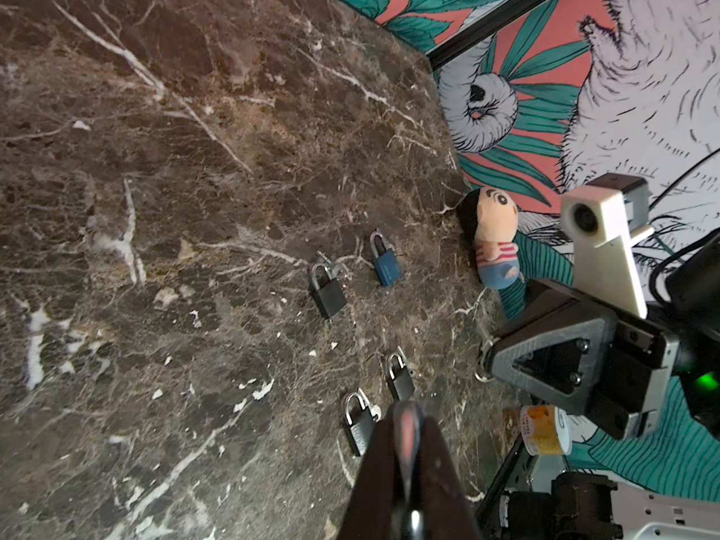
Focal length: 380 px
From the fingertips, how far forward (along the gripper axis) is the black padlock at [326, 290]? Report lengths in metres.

Roughly 0.251 m ahead of the tips.

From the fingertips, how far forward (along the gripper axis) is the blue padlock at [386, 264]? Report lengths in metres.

Roughly 0.336 m ahead of the tips.

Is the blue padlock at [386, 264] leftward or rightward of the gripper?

Left!

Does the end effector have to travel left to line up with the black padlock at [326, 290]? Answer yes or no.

yes

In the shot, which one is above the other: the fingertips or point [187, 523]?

In the shot, the fingertips are above point [187, 523].

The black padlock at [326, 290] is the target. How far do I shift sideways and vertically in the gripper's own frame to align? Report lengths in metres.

Move the gripper 0.073 m to the left and 0.141 m down.

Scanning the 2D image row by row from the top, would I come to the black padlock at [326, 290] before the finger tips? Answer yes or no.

Yes.

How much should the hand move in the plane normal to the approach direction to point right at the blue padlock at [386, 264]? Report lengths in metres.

The alignment correction needed for the blue padlock at [386, 264] in the end effector's frame is 0.016 m to the left and 0.168 m down.

